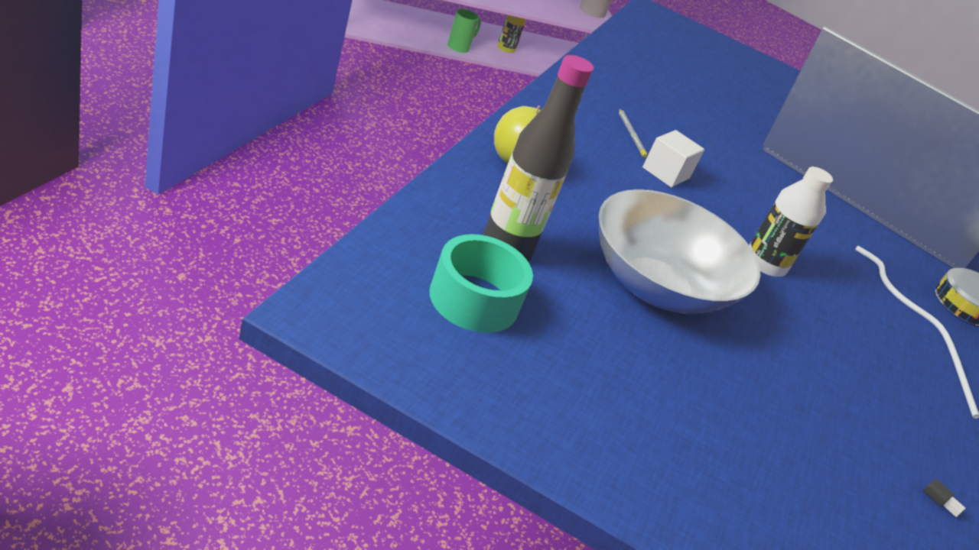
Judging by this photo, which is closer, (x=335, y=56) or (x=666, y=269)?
(x=666, y=269)

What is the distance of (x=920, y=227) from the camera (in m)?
1.293

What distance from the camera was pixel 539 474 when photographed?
781mm

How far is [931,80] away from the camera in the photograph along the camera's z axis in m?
3.880

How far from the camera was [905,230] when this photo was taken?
1.310 meters

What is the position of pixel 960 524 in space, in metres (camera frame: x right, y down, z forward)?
(0.456, 0.242, 0.889)

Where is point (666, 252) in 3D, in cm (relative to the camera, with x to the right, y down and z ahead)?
(21.0, -2.7, 108.9)

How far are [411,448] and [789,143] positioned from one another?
2.605 ft

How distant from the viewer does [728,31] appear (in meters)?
3.679

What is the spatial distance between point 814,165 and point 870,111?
0.120 meters

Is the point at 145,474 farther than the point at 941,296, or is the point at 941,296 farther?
the point at 145,474

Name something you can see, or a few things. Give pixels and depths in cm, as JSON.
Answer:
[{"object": "plug", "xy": [943, 496], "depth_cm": 89.3}, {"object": "cube", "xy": [673, 158], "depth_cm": 121.4}]

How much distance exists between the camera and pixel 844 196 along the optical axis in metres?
1.349

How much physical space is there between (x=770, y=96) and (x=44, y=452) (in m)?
1.301

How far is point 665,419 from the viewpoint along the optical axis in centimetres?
87.9

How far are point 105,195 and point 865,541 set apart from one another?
1560mm

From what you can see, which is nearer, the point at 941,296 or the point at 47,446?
the point at 941,296

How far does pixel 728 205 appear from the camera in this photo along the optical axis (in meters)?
1.239
